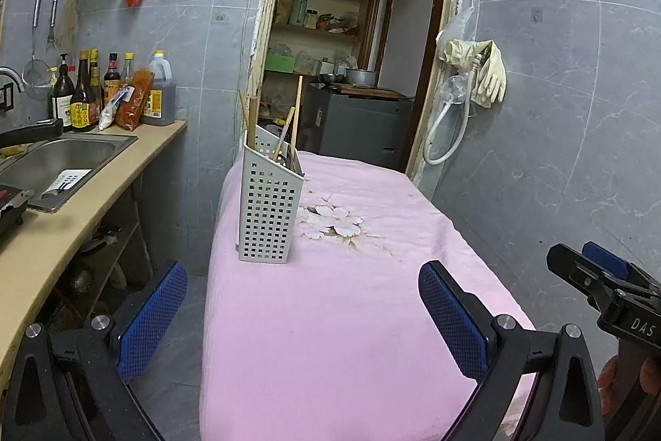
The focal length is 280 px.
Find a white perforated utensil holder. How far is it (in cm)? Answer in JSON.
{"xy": [271, 187], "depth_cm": 32.9}
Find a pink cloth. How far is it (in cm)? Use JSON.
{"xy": [326, 355], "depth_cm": 25.8}
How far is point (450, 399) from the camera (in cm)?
20.3
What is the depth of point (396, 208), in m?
0.601
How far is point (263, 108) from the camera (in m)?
2.123
